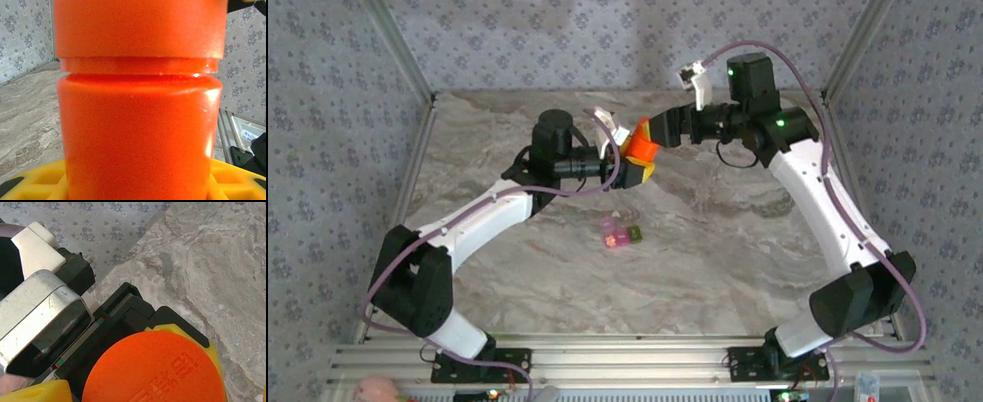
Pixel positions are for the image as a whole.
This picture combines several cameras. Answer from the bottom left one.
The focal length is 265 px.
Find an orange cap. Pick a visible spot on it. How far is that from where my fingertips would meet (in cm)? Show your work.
Where the fingertips would meet: at (167, 390), depth ≈ 9.3 cm
Orange cap: at (153, 392), depth ≈ 8.9 cm
Forward = object depth - fingertip depth = 8.9 - 9.3 = -0.4 cm
Right of the fingertips ≈ -0.5 cm
Down from the fingertips ≈ -0.1 cm
Distance = sqrt(forward^2 + right^2 + down^2) = sqrt((-0.4)^2 + (-0.5)^2 + (-0.1)^2) = 0.6 cm
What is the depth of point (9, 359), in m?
0.100
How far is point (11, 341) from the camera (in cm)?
10.2
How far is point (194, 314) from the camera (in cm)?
53.0
